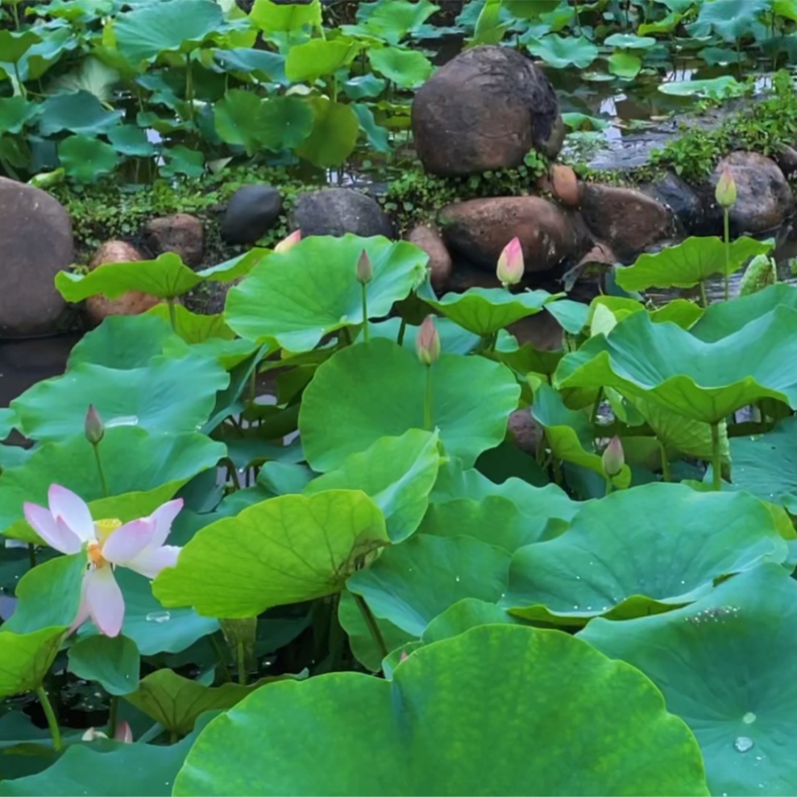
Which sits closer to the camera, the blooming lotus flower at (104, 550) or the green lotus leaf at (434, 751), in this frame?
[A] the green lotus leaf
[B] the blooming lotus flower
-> [A]
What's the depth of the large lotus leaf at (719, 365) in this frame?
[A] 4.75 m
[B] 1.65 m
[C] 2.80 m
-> [C]
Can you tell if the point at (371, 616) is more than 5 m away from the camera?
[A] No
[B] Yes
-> [A]
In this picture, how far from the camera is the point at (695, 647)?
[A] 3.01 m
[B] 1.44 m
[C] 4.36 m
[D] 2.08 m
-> [D]
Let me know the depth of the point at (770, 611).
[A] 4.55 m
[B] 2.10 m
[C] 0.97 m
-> [B]
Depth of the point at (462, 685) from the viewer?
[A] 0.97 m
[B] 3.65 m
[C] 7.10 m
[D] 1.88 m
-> [D]
